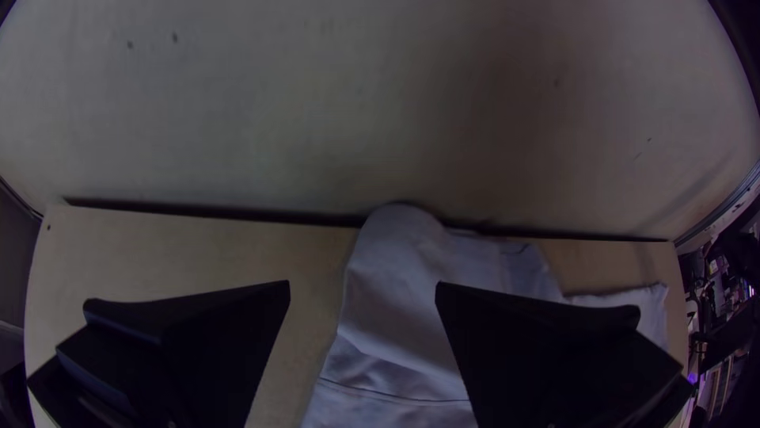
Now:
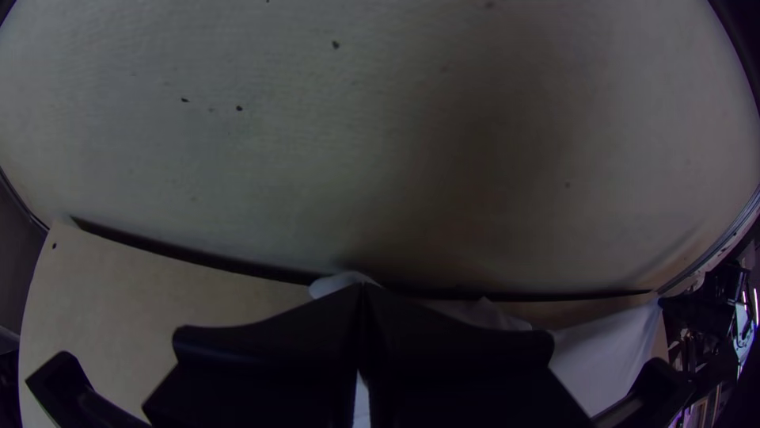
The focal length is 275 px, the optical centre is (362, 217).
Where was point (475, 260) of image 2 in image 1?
[464, 183]
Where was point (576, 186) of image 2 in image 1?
[567, 85]
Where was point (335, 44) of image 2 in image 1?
out of view
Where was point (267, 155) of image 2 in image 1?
[208, 79]
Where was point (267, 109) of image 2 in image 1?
[198, 32]
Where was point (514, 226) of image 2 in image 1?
[501, 136]
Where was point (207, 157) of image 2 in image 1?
[157, 95]
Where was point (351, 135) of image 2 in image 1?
[282, 38]
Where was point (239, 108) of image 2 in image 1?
[175, 39]
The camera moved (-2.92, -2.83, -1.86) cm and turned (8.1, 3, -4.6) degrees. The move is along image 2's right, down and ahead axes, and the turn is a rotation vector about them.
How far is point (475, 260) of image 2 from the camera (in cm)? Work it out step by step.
In image 1: (464, 183)
Lens distortion: too large to triangulate
Depth by eye ~ 21.6 cm
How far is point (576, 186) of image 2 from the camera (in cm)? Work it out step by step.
In image 1: (567, 85)
Lens distortion: too large to triangulate
Depth by eye ~ 14.2 cm
